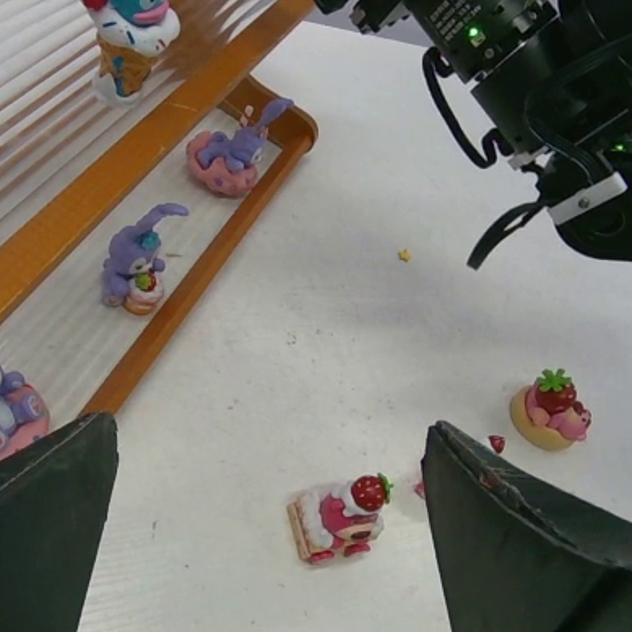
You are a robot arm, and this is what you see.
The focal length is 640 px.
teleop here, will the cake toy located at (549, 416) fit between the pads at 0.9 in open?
No
